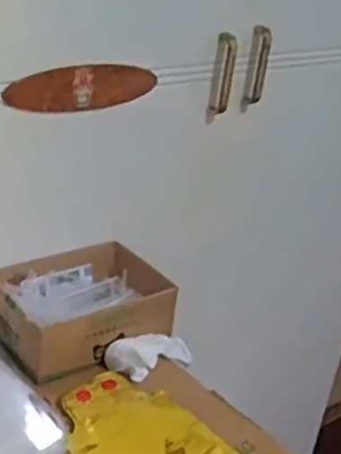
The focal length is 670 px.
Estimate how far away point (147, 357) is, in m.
0.724
